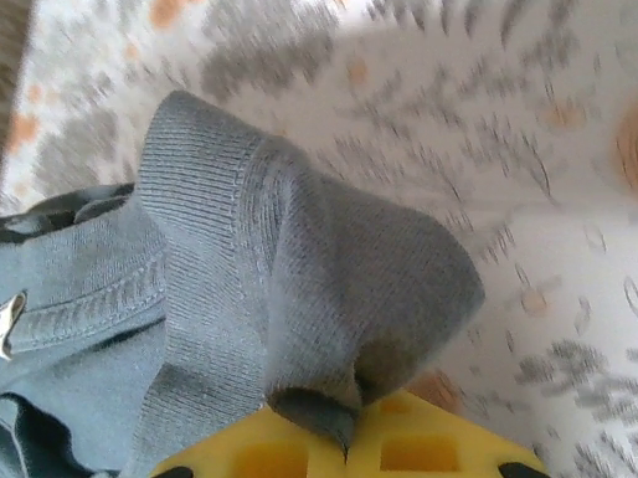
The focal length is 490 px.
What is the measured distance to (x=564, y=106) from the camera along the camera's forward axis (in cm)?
19.0

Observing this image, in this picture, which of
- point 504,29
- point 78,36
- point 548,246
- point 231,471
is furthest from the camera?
point 78,36

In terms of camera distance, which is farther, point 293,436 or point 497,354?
point 497,354

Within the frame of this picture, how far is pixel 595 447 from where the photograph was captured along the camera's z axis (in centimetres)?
17.1

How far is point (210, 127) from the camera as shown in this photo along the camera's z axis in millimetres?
101

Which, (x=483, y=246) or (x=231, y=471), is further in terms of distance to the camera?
(x=483, y=246)

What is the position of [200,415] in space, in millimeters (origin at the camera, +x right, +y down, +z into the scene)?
(-29, 43, 122)

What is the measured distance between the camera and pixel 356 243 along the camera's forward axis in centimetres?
9.3

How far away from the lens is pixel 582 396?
17.5 cm

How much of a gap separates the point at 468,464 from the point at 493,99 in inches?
7.11

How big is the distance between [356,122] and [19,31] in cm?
58.3

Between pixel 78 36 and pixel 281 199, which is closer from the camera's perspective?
pixel 281 199

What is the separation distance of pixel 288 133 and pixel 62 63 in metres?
0.34

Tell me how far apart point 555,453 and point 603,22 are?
0.17 metres

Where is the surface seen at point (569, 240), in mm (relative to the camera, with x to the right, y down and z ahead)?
(97, 0, 184)

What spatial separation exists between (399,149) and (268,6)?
14.6cm

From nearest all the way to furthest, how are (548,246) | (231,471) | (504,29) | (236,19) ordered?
(231,471) < (548,246) < (504,29) < (236,19)

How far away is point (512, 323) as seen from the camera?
194 millimetres

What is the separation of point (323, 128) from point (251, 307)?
181 mm

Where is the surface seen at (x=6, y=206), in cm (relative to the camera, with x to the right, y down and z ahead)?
(-33.8, -3.5, 53.4)

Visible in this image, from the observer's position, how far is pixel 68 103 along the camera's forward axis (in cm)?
47.1

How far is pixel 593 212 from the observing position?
0.588ft

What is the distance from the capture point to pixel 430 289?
0.09 meters
